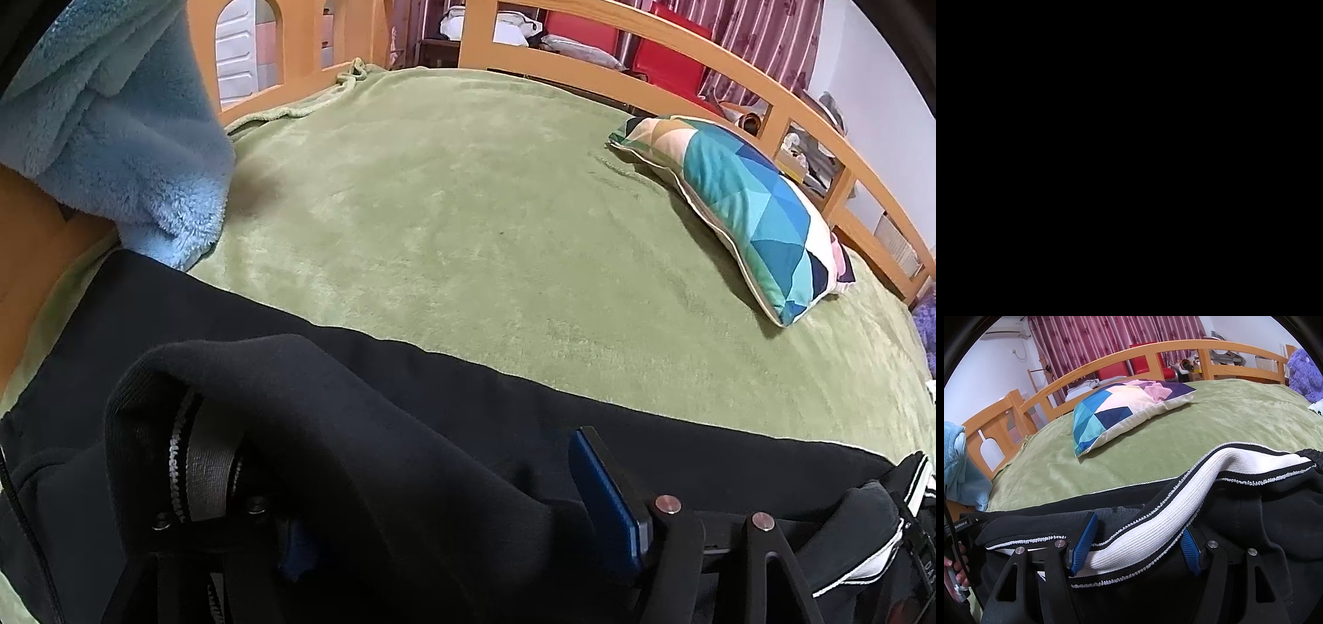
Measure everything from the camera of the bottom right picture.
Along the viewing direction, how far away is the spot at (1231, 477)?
About 9.7 cm.
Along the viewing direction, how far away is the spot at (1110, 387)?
About 35.7 cm.
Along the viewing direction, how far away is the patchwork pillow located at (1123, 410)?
About 29.7 cm.
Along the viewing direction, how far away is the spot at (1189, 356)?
About 140.3 cm.
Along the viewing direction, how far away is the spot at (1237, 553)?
About 6.3 cm.
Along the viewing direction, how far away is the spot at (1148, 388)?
About 32.4 cm.
